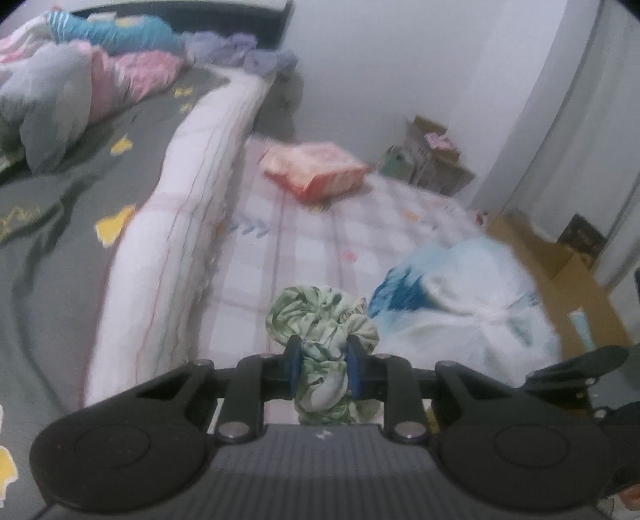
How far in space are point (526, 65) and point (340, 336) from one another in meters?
1.909

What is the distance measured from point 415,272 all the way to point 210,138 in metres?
0.352

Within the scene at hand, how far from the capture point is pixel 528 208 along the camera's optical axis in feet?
4.826

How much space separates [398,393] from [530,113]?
6.054ft

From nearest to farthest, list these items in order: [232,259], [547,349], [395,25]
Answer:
[547,349]
[232,259]
[395,25]

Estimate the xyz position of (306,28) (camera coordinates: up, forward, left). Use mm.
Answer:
(1445, 1350, 114)

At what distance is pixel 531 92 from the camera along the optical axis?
44.08 inches

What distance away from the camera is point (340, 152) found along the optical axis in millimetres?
540

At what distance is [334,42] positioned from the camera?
142.4 cm

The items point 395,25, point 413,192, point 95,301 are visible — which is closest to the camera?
point 95,301

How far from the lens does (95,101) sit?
15.01 inches

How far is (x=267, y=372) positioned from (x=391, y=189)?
0.589 metres

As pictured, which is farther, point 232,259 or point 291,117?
point 291,117

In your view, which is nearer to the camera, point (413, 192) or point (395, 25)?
point (413, 192)

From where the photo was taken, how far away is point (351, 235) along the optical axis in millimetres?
437

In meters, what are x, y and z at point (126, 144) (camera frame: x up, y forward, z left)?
(0.203, 0.372, 0.321)

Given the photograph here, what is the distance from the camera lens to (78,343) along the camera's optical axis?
5.38 inches

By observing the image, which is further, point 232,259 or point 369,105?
point 369,105

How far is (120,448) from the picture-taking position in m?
0.043

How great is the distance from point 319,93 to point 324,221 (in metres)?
1.601

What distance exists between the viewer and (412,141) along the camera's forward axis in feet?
5.873

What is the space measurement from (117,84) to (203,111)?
0.758 feet

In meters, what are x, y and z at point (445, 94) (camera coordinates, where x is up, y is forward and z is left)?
(1.193, 1.655, -0.815)
